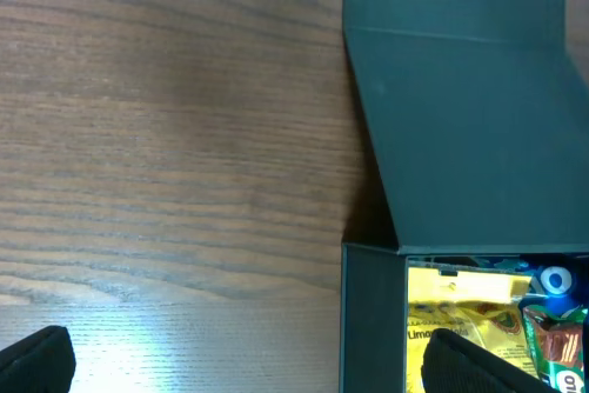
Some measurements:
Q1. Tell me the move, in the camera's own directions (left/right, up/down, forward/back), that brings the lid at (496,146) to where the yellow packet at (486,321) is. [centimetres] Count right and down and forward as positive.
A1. -1.6, 11.5, -1.4

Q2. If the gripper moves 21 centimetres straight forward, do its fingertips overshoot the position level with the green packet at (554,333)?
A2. yes

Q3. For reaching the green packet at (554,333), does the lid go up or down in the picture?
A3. down

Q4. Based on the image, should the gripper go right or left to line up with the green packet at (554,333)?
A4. right

